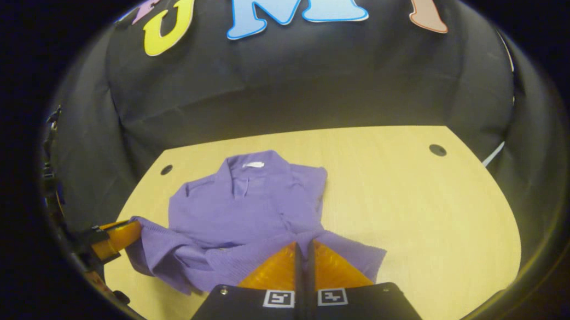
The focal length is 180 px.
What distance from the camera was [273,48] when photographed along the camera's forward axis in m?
0.38

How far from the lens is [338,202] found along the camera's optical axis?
12.01 inches

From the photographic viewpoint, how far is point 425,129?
0.44 metres

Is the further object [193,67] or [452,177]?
[193,67]

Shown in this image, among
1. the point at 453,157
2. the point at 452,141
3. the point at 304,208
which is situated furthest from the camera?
the point at 452,141

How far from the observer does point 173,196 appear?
14.54 inches

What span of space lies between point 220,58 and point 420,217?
65.5cm

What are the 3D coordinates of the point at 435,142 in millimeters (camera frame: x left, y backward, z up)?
(-444, -380, 69)

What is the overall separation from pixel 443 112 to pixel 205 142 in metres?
0.89

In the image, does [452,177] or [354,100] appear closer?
[452,177]

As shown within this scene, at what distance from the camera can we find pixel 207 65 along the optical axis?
1.415ft

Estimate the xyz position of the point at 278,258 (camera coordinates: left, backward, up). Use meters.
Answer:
(0.007, -0.109, -0.081)

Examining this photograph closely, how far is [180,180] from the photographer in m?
0.46

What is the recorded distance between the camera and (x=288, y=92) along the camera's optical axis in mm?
464

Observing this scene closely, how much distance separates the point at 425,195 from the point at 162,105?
876 mm

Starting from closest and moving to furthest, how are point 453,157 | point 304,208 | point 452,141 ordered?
point 304,208, point 453,157, point 452,141

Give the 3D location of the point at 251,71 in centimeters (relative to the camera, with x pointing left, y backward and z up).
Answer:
(10.1, -43.2, 28.3)

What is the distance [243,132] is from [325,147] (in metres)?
0.29

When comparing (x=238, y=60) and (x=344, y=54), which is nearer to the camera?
(x=344, y=54)

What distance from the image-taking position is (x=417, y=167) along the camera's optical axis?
1.068ft

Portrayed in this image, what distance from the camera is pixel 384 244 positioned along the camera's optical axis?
0.696ft

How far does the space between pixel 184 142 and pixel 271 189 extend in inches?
20.47

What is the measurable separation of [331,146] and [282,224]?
28.4 cm
